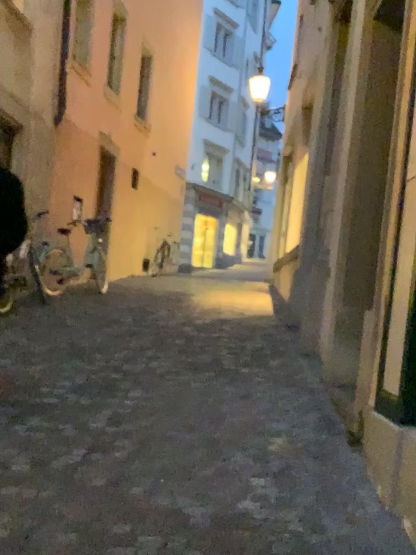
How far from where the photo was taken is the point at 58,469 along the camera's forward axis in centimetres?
362

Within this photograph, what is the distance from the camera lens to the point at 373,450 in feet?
11.9

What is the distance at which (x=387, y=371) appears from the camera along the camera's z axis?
3.42m

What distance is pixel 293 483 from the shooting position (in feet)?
11.8

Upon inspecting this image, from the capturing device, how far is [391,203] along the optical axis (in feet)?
11.8

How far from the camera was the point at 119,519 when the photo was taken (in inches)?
121

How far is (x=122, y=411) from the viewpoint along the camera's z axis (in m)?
4.61

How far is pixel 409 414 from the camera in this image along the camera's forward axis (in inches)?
127

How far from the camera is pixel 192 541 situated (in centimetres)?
290
